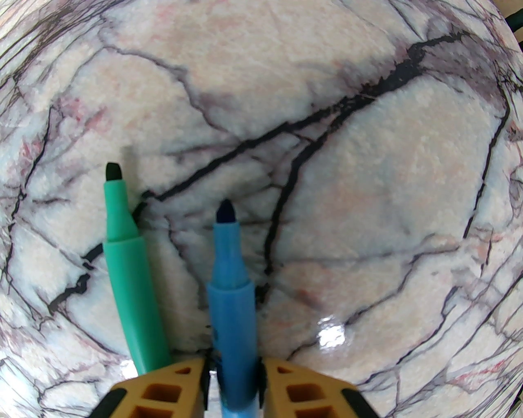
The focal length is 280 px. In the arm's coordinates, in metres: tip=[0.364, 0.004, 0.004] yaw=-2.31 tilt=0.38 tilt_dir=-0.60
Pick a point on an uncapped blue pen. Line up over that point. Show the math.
Uncapped blue pen: at (230, 302)
Spot straight below the gripper: (241, 347)
Offset right in the picture ≈ -0.002 m
Offset up in the picture ≈ 0.023 m
Picture right, in the arm's axes = (cos(yaw), sin(yaw)) = (cos(-2.31), sin(-2.31)) = (-0.674, -0.739)
Picture up, in the arm's axes = (-sin(yaw), cos(yaw)) = (0.739, -0.674)
Move = offset right × picture right + offset up × picture up = -0.002 × (-0.674, -0.739) + 0.023 × (0.739, -0.674) = (0.018, -0.014) m
New position = tip + move = (0.364, 0.004) + (0.018, -0.014) = (0.382, -0.010) m
Distance to move = √(0.018² + (-0.014)²) = 0.023 m
Lined up to begin with (within 0.02 m)? 0.023 ≥ 0.02, so no
